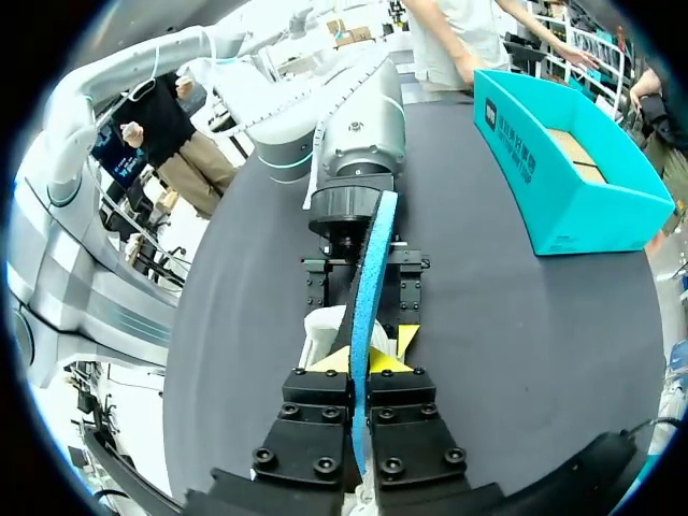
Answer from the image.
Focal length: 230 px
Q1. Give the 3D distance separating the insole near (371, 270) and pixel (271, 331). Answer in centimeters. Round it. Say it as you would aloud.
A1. Twenty-five centimetres

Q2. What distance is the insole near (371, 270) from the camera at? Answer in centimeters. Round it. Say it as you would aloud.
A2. Nine centimetres

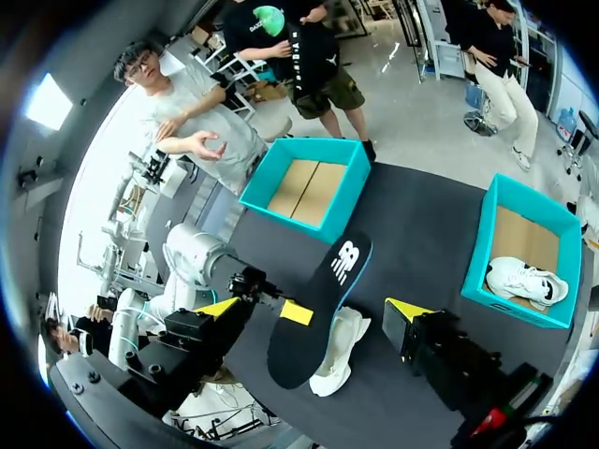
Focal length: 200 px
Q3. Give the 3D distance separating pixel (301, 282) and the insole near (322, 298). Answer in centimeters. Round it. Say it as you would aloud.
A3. Thirty-eight centimetres

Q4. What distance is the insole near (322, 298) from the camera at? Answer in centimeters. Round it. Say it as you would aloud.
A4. Twenty-five centimetres

